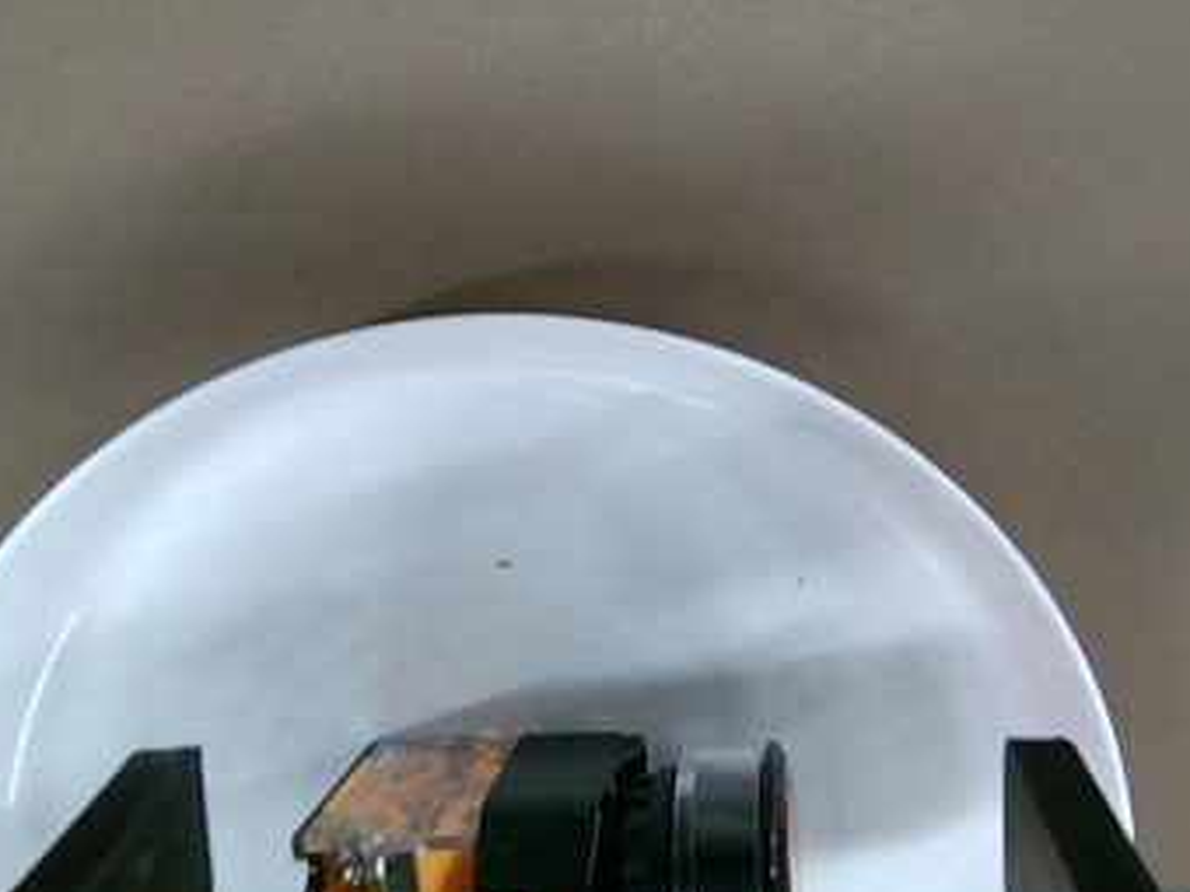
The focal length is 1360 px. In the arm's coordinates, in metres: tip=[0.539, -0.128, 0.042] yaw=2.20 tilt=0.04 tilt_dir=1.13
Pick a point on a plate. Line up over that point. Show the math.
Plate: pixel (456, 522)
Spot straight below the gripper: (615, 607)
Offset right in the picture ≈ -0.023 m
Offset up in the picture ≈ 0.016 m
Picture right, in the arm's axes = (cos(yaw), sin(yaw)) = (cos(2.20), sin(2.20)) = (-0.589, 0.808)
Picture up, in the arm's axes = (-sin(yaw), cos(yaw)) = (-0.808, -0.589)
Move = offset right * picture right + offset up * picture up = -0.023 * (-0.589, 0.808) + 0.016 * (-0.808, -0.589) = (0.001, -0.028) m
Target = tip + move = (0.539, -0.128) + (0.001, -0.028) = (0.540, -0.156) m
Distance to move = sqrt(0.001^2 + (-0.028)^2) = 0.028 m
Lined up before moving (within 0.02 m)? 0.028 >= 0.02, so no
